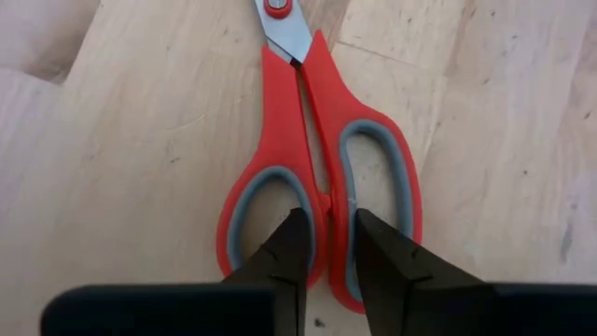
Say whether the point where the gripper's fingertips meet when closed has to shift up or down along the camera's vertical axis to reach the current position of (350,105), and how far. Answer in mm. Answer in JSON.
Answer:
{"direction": "up", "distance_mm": 40}

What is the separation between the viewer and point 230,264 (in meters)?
0.095

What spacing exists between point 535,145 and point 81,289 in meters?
0.136

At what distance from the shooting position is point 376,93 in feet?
0.345

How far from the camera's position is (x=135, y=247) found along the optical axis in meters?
0.097

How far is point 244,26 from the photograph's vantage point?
0.102m

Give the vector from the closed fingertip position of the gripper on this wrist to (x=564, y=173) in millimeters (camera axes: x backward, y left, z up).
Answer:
(-1, -87, 17)

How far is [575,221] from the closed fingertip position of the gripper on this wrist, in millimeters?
90

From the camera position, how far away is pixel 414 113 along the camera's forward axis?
0.106 meters

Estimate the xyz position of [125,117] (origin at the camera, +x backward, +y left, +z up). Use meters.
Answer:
(-0.098, 0.057, 0.017)

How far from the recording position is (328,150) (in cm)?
10.0

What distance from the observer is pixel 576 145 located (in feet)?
0.363

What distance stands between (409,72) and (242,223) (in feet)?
0.256

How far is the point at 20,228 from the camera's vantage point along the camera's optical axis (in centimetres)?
9.5

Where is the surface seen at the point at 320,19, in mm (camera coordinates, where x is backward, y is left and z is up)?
(-105, -7, 52)

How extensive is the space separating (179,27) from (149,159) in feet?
0.148

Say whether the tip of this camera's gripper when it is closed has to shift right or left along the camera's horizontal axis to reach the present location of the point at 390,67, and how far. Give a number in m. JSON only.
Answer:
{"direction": "right", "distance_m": 0.021}

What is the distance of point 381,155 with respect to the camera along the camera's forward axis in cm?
10.6

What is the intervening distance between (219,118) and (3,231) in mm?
76

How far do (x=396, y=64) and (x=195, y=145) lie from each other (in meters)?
0.075

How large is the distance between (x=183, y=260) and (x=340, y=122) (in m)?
0.069

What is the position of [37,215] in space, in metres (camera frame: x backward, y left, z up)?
(-0.095, 0.083, -0.014)
